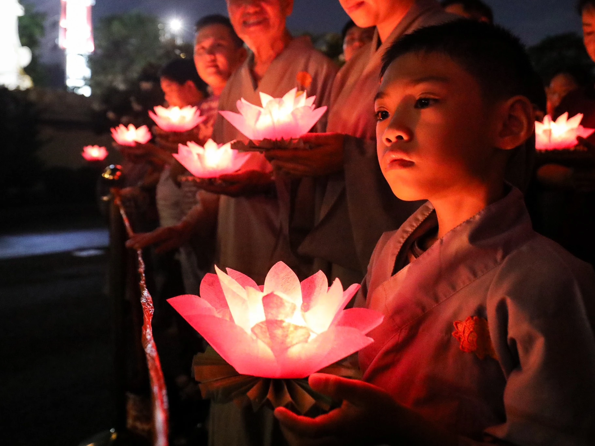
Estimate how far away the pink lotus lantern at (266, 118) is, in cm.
158.9
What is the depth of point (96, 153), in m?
6.13
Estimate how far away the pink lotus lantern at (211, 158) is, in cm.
200.0
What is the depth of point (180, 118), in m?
2.71
